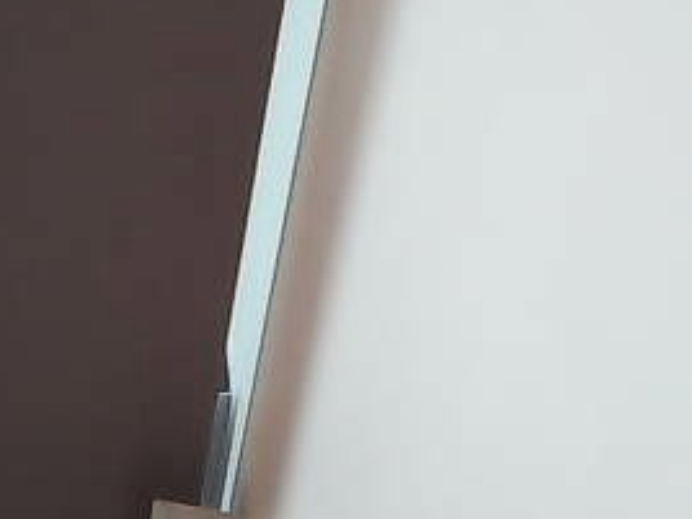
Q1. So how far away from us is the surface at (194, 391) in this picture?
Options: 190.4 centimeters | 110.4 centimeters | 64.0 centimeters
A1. 64.0 centimeters

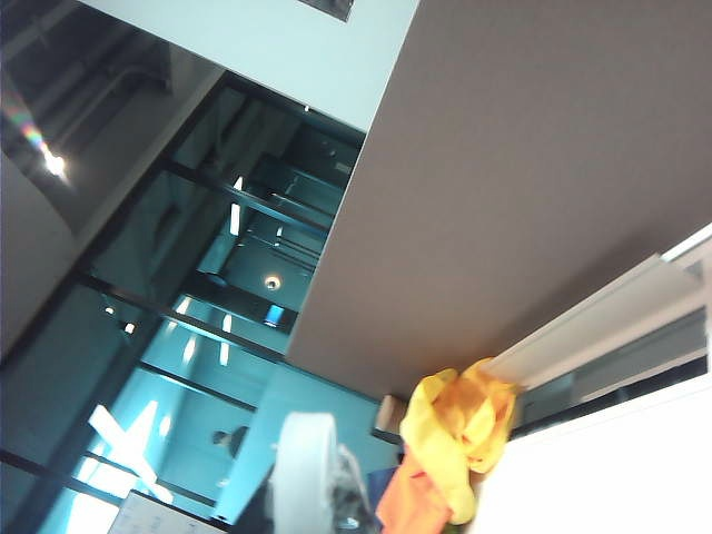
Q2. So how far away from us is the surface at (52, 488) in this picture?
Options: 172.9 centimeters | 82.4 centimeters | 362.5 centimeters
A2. 362.5 centimeters

